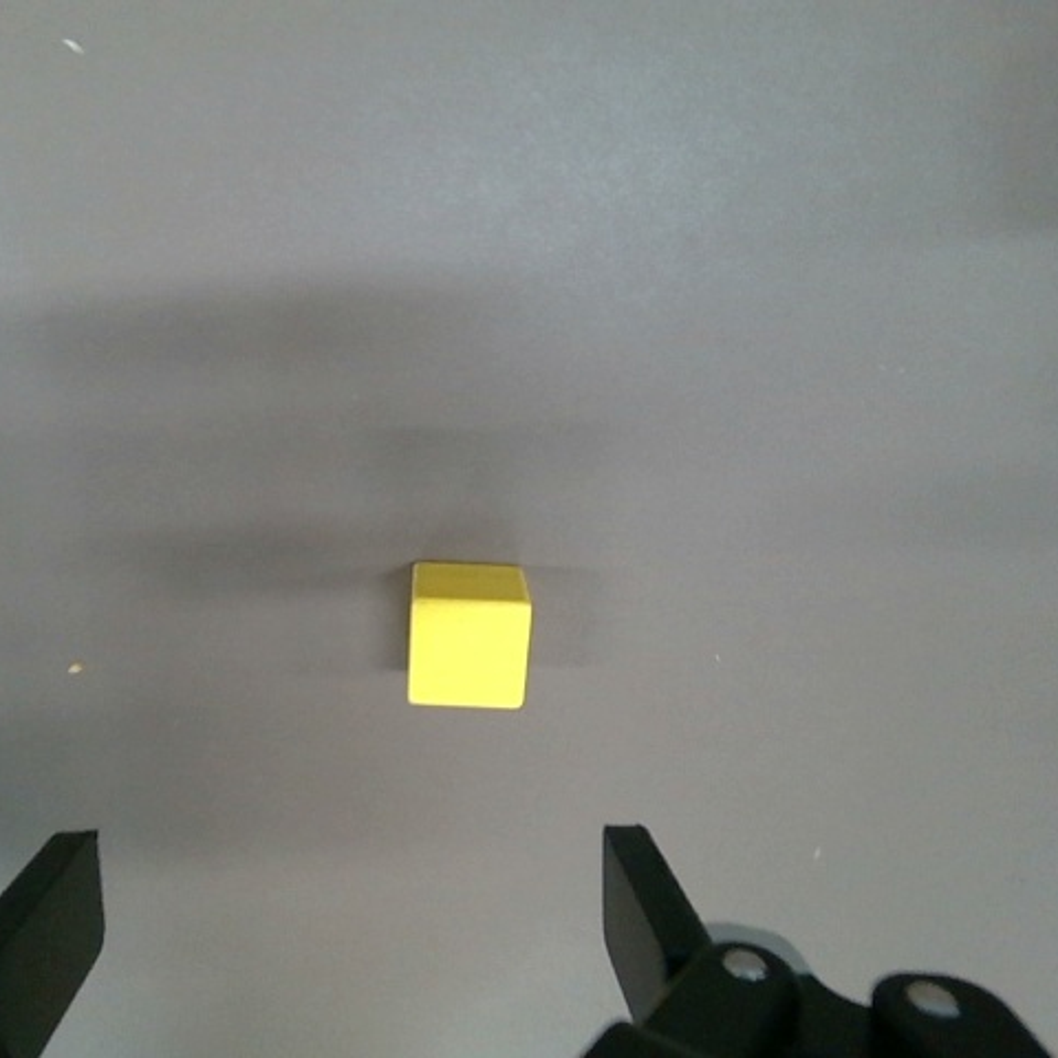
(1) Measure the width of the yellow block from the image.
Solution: 0.050 meters
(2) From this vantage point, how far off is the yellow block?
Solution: 0.356 meters
